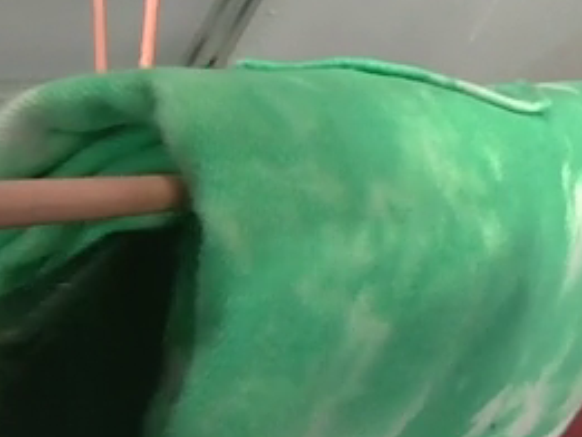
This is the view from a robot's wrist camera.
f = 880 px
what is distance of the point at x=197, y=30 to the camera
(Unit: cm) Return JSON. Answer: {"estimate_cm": 93.8}
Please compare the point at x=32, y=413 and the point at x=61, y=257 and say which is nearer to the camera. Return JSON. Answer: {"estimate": "point at x=32, y=413"}
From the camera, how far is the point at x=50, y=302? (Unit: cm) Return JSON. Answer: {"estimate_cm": 10.8}
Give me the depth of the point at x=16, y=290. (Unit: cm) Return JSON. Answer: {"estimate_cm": 11.3}
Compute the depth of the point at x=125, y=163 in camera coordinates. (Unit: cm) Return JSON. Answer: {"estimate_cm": 11.8}
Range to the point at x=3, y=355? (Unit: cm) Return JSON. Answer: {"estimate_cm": 9.3}
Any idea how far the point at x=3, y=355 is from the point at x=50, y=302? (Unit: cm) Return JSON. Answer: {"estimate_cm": 1.5}
